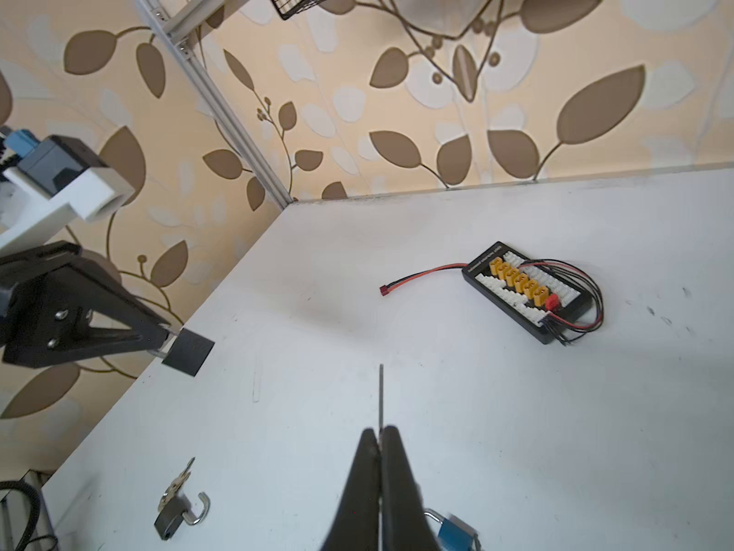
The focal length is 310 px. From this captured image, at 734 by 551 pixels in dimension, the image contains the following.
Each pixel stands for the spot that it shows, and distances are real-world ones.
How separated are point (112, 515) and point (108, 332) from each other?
347mm

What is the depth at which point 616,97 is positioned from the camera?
0.39 meters

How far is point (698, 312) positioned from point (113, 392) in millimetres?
951

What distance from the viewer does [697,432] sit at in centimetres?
22.7

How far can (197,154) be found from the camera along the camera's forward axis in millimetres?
764

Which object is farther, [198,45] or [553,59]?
[198,45]

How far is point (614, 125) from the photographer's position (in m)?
0.41

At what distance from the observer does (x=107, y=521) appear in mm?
442

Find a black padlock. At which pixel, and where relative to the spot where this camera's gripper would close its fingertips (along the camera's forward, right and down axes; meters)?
[170, 518], offset (0.288, -0.235, 0.220)

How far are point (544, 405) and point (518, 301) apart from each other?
4.12 inches

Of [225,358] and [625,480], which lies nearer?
[625,480]

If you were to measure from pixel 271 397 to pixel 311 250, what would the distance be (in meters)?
0.31

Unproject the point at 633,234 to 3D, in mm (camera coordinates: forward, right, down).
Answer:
(353, 319, -46)

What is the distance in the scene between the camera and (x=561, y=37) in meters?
0.37

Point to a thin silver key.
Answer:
[380, 396]

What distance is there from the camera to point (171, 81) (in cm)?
71.1

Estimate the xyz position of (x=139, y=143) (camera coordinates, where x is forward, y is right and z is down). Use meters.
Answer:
(0.676, -0.483, -0.264)

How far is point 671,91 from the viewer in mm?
355

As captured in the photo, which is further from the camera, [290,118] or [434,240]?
[290,118]
